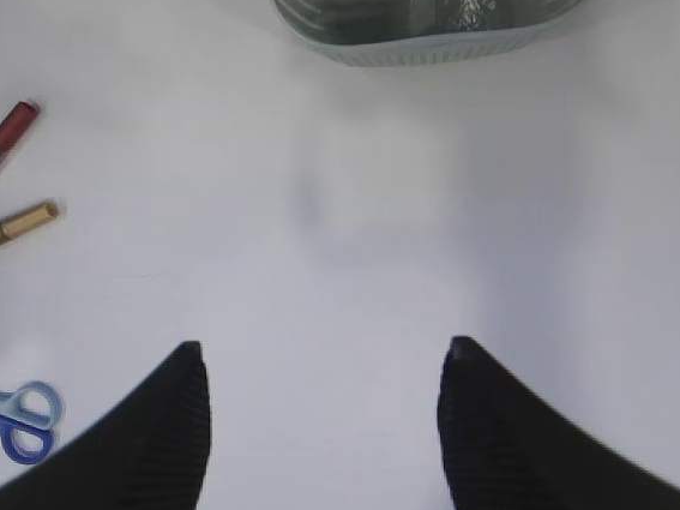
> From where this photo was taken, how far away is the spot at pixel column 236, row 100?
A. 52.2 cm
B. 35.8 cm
B
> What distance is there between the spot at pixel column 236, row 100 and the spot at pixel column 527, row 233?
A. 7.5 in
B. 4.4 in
A
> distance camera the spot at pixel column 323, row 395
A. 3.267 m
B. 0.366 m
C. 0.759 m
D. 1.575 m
B
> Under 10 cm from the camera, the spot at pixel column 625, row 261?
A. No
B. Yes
A
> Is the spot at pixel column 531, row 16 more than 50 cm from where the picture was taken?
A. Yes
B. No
B
